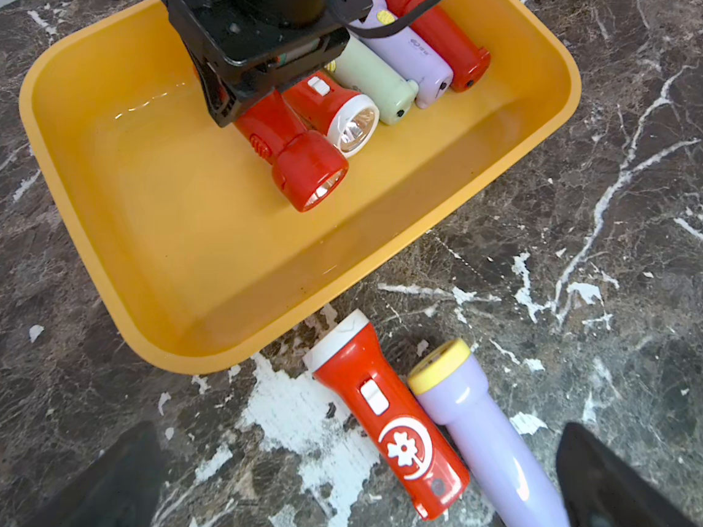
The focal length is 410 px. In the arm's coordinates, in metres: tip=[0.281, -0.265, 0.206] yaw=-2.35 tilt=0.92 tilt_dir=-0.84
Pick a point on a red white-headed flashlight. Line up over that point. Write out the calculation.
Red white-headed flashlight: pixel (335, 110)
Going straight down, the gripper lands at: (338, 426)
Error right in the picture ≈ -0.007 m
Error up in the picture ≈ 0.194 m
Picture right, in the arm's axes = (cos(yaw), sin(yaw)) = (cos(-2.35), sin(-2.35)) = (-0.703, -0.711)
Picture up, in the arm's axes = (-sin(yaw), cos(yaw)) = (0.711, -0.703)
Move = error right × picture right + error up × picture up = -0.007 × (-0.703, -0.711) + 0.194 × (0.711, -0.703) = (0.143, -0.131) m
New position = tip + move = (0.281, -0.265) + (0.143, -0.131) = (0.424, -0.396) m
Distance to move = √(0.143² + (-0.131)²) = 0.194 m
Already lined up (within 0.02 m)? 0.194 ≥ 0.02, so no
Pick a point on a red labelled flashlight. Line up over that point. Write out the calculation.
Red labelled flashlight: pixel (387, 417)
Going straight down, the gripper lands at: (338, 426)
Error right in the picture ≈ 0.028 m
Error up in the picture ≈ 0.004 m
Picture right, in the arm's axes = (cos(yaw), sin(yaw)) = (cos(-2.35), sin(-2.35)) = (-0.703, -0.711)
Picture up, in the arm's axes = (-sin(yaw), cos(yaw)) = (0.711, -0.703)
Move = error right × picture right + error up × picture up = 0.028 × (-0.703, -0.711) + 0.004 × (0.711, -0.703) = (-0.017, -0.023) m
New position = tip + move = (0.281, -0.265) + (-0.017, -0.023) = (0.264, -0.288) m
Distance to move = √((-0.017)² + (-0.023)²) = 0.029 m
Already lined up (within 0.02 m)? 0.029 ≥ 0.02, so no
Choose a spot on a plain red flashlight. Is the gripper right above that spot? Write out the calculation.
Plain red flashlight: pixel (298, 162)
Going straight down, the gripper lands at: (338, 426)
Error right in the picture ≈ -0.030 m
Error up in the picture ≈ 0.142 m
Picture right, in the arm's axes = (cos(yaw), sin(yaw)) = (cos(-2.35), sin(-2.35)) = (-0.703, -0.711)
Picture up, in the arm's axes = (-sin(yaw), cos(yaw)) = (0.711, -0.703)
Move = error right × picture right + error up × picture up = -0.030 × (-0.703, -0.711) + 0.142 × (0.711, -0.703) = (0.122, -0.078) m
New position = tip + move = (0.281, -0.265) + (0.122, -0.078) = (0.403, -0.343) m
Distance to move = √(0.122² + (-0.078)²) = 0.145 m
Lined up (within 0.02 m)? 0.145 ≥ 0.02, so no
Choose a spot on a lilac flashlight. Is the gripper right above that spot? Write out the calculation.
Lilac flashlight: pixel (495, 441)
Going straight down, the gripper lands at: (338, 426)
Error right in the picture ≈ 0.093 m
Error up in the picture ≈ -0.008 m
Picture right, in the arm's axes = (cos(yaw), sin(yaw)) = (cos(-2.35), sin(-2.35)) = (-0.703, -0.711)
Picture up, in the arm's axes = (-sin(yaw), cos(yaw)) = (0.711, -0.703)
Move = error right × picture right + error up × picture up = 0.093 × (-0.703, -0.711) + (-0.008) × (0.711, -0.703) = (-0.071, -0.060) m
New position = tip + move = (0.281, -0.265) + (-0.071, -0.060) = (0.210, -0.325) m
Distance to move = √((-0.071)² + (-0.060)²) = 0.093 m
Lined up (within 0.02 m)? 0.093 ≥ 0.02, so no
